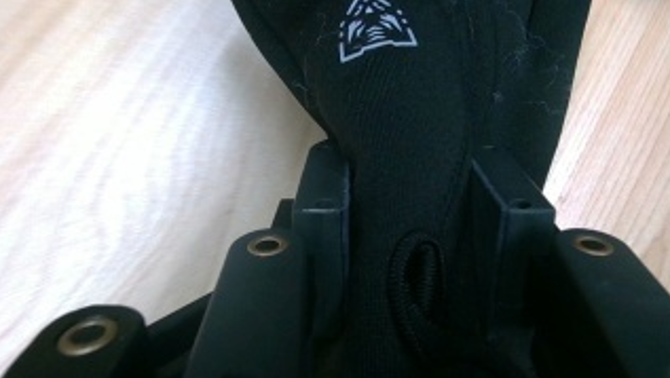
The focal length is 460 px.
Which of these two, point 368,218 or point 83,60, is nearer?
point 368,218

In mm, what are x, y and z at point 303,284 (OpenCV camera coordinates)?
(-4, 14, 68)

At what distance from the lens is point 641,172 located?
6.26 inches

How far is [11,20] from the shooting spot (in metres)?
0.155

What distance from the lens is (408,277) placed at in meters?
0.087

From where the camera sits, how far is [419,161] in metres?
0.091

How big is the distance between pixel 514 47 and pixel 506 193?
0.181 ft

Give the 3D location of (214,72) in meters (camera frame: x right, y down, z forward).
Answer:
(-0.040, -0.039, 0.156)

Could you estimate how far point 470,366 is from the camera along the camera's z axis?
0.082 metres

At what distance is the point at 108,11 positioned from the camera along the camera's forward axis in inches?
6.22

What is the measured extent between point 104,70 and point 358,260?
0.375ft

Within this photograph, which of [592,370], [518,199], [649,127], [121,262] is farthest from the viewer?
[649,127]

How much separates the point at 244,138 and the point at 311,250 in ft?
0.254

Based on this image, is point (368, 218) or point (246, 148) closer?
point (368, 218)

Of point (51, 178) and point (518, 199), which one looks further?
point (51, 178)

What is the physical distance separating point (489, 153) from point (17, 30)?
5.99 inches

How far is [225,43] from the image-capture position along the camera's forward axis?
158 millimetres

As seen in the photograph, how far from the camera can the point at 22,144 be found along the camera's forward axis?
145mm

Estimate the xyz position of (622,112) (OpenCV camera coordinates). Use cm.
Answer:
(10.9, -2.9, 16.5)

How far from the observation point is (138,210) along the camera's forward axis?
5.63 inches

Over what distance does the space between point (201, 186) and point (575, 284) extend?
0.369 feet

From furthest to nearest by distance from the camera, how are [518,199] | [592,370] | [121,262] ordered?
[121,262]
[518,199]
[592,370]
